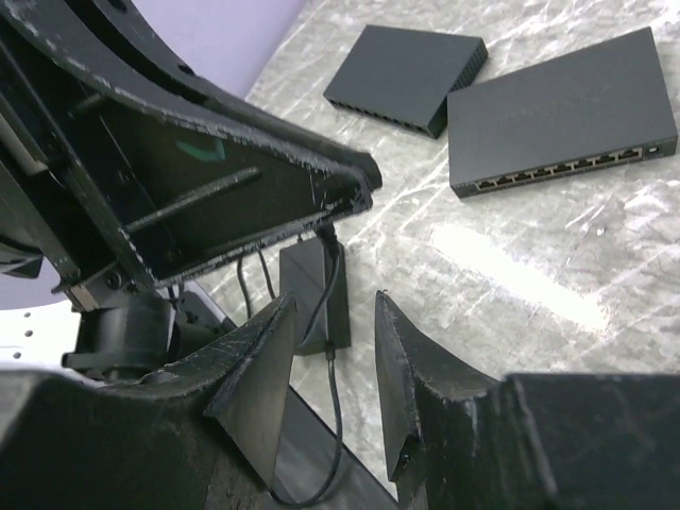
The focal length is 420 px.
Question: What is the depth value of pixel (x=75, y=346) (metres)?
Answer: In this image, the depth of pixel (x=75, y=346) is roughly 0.344 m.

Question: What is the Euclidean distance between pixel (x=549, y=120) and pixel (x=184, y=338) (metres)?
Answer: The segment joining pixel (x=549, y=120) and pixel (x=184, y=338) has a length of 0.384 m.

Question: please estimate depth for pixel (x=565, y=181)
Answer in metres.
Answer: From the viewpoint of this photo, pixel (x=565, y=181) is 0.331 m away.

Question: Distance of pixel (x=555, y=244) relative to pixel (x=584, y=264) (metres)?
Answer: The straight-line distance between pixel (x=584, y=264) and pixel (x=555, y=244) is 0.026 m.

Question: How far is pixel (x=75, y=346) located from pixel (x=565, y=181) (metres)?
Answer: A straight line from pixel (x=75, y=346) to pixel (x=565, y=181) would be 0.422 m long.

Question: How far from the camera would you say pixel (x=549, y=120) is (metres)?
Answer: The estimated depth of pixel (x=549, y=120) from the camera is 0.327 m.

